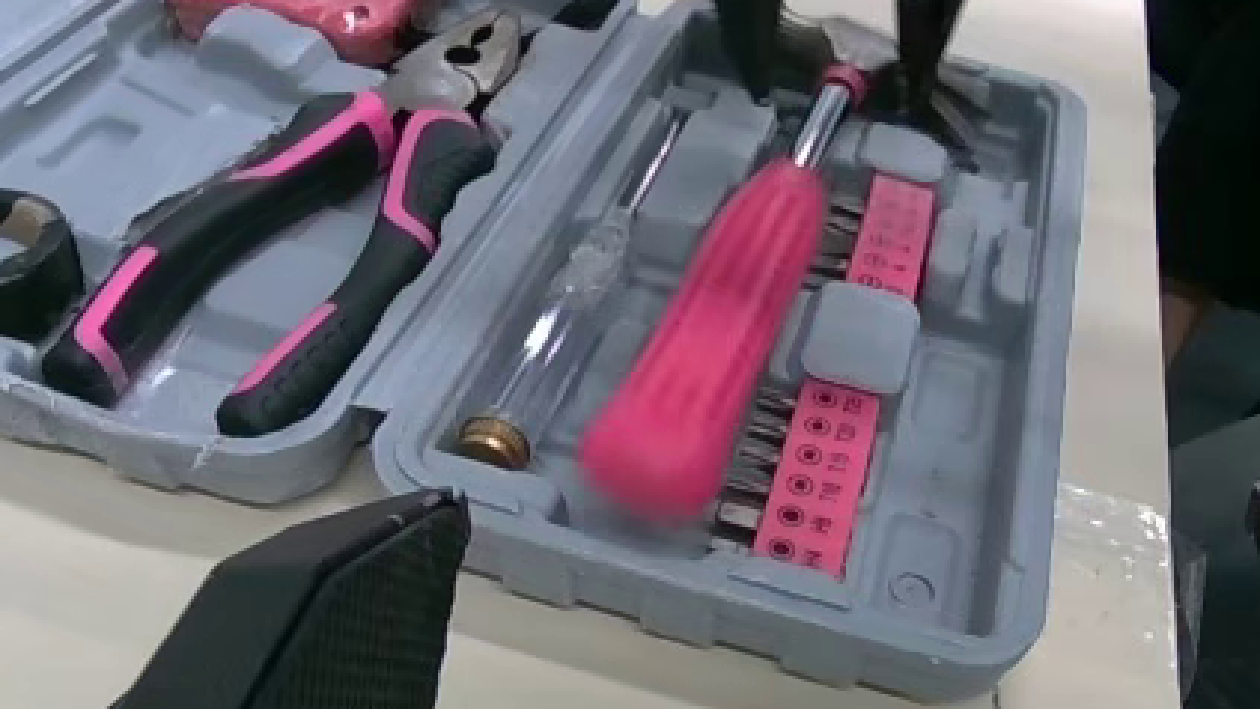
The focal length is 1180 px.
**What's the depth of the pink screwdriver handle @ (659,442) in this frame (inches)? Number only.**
8.0

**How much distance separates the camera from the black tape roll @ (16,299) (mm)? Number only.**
229

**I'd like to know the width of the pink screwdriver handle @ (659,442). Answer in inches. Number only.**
0.9

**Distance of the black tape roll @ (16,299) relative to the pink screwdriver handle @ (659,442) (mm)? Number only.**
133

